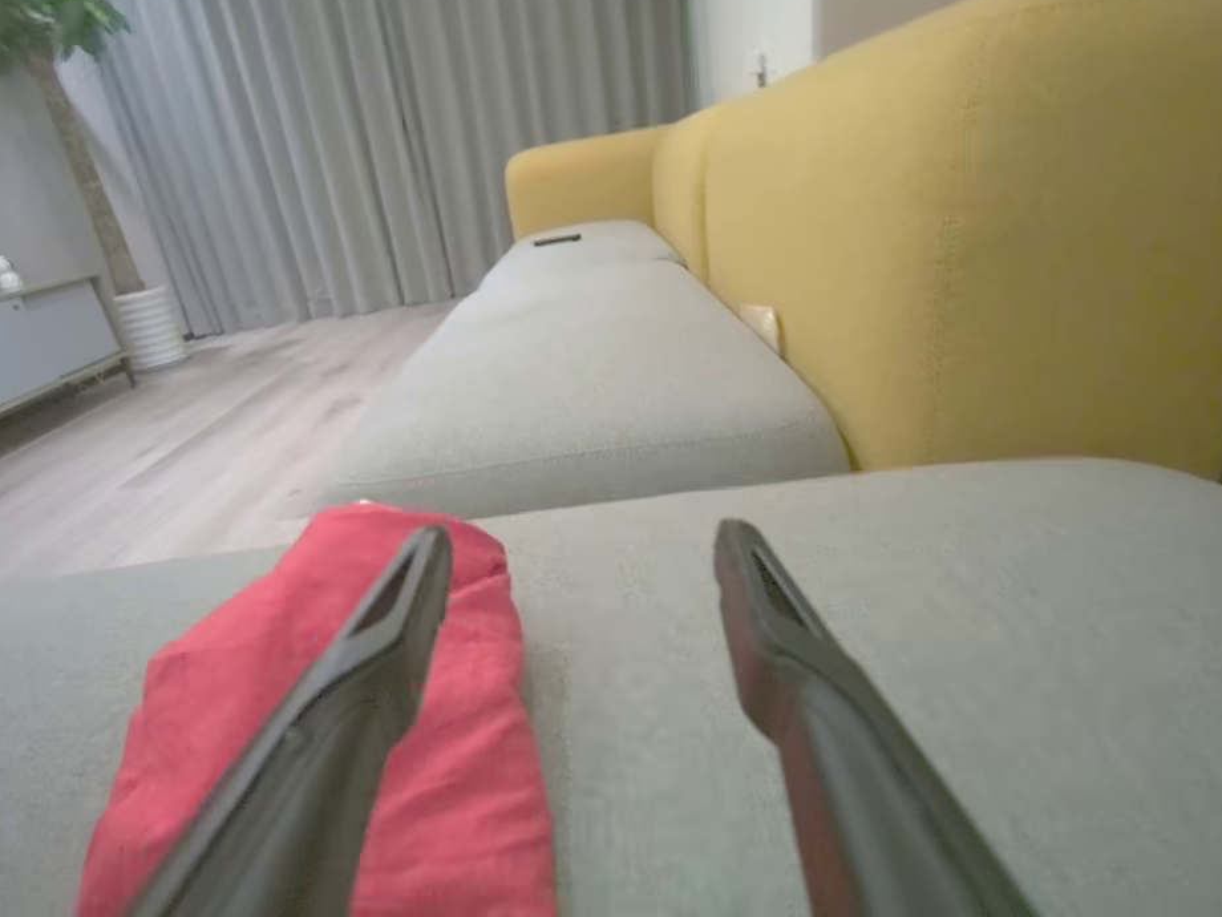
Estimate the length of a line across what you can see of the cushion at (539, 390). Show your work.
Real size ~ 50.0 cm
Endpoints: (367, 411), (781, 362)
Apparent size = sqrt((781 - 367)**2 + (411 - 362)**2) = 417 px
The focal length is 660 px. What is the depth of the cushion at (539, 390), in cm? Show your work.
Depth = focal length * real size / apparent size = 660 * 50.0 / 417 = 79.1 cm
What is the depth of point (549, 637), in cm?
31.6
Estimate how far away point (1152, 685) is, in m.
0.248
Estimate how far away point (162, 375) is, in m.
3.042
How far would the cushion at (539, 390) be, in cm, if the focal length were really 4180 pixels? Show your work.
Depth = focal length * real size / apparent size = 4180 * 50.0 / 417 = 501.2 cm
